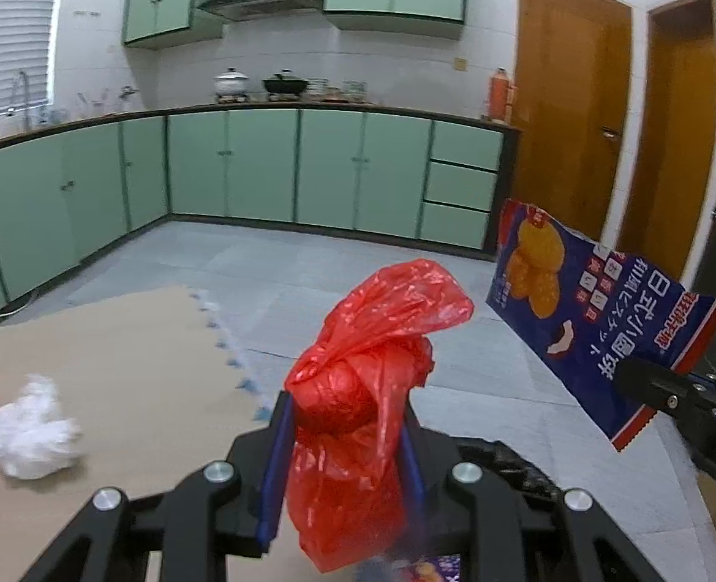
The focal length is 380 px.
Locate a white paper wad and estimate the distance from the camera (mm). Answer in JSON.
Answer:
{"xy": [33, 431], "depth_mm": 179}

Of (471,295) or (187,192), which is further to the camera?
(187,192)

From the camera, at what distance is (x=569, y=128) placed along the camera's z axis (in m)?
2.182

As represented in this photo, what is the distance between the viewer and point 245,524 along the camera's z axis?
0.212ft

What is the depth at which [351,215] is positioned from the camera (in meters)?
2.155

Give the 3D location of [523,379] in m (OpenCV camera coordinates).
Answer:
(0.561, 0.292, 1.159)

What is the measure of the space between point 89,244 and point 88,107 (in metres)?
1.099

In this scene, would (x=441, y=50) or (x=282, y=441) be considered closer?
(x=282, y=441)

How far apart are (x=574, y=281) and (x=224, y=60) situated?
301.8cm

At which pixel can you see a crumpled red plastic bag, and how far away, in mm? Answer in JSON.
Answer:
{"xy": [367, 388], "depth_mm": 112}

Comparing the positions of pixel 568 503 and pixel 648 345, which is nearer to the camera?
pixel 568 503

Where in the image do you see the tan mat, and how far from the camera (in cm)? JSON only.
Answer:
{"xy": [97, 351], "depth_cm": 31.5}

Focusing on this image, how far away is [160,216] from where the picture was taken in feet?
7.459

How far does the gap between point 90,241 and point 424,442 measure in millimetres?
2142

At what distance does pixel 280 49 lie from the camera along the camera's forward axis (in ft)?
7.440

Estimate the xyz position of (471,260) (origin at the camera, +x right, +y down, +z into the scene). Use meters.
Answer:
(0.657, -0.179, 2.101)

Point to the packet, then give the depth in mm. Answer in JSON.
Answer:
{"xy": [593, 333], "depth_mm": 152}

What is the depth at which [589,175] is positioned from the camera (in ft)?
7.498

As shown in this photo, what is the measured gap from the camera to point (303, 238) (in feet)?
7.140

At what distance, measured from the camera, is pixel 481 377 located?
1.157m

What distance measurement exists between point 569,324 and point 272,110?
2.170 metres
